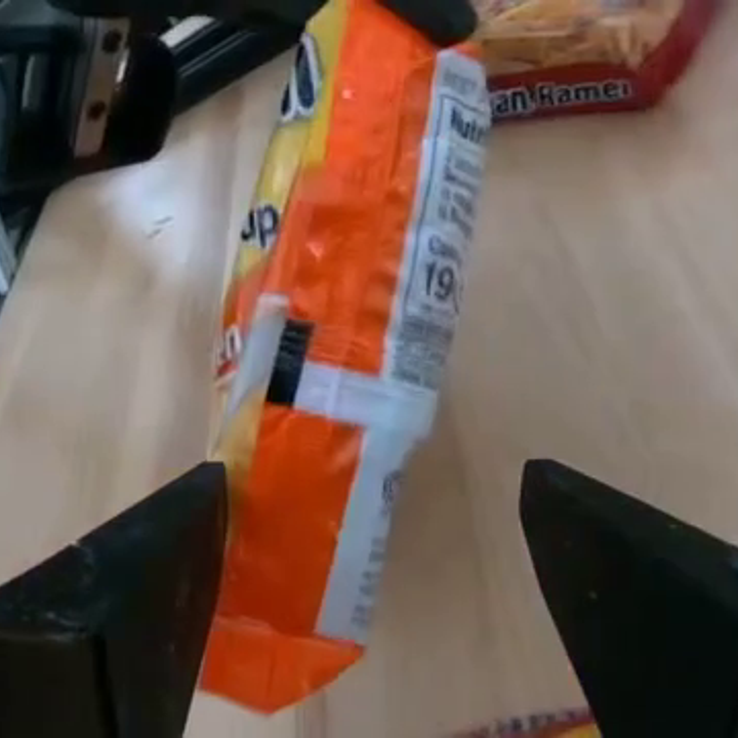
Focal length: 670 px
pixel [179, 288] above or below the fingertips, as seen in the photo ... above
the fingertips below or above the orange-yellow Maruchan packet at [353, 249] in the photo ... below
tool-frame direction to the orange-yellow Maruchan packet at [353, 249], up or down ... up
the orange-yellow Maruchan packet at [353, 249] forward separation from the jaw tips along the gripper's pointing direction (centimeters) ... 1
